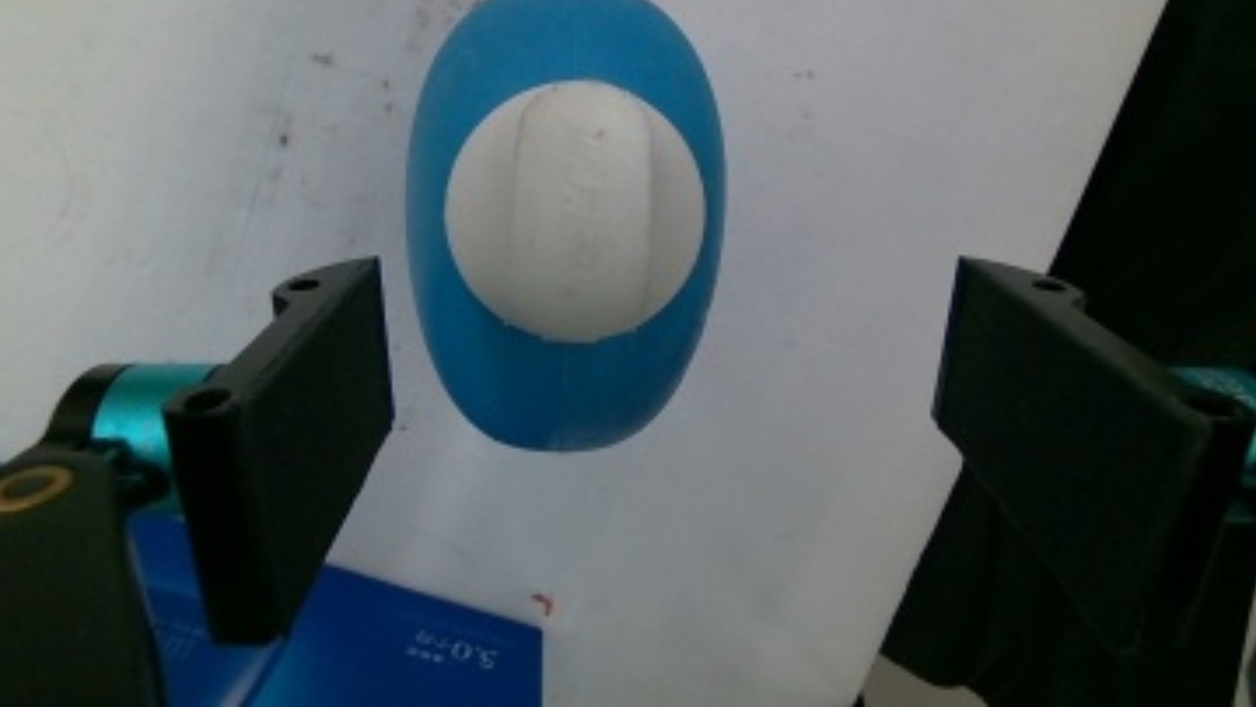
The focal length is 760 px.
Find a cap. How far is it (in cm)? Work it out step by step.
Pixel: (579, 211)
Edge pixels: (573, 82), (573, 341)
Span in pixels = 341 - 82 = 259 px
True span ≈ 3.2 cm
Distance from the camera = focal length * true span / span in pixels = 760 * 3.2 / 259 = 9.4 cm
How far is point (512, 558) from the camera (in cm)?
30.7
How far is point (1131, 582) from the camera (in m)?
0.073
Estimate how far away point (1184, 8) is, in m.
0.330
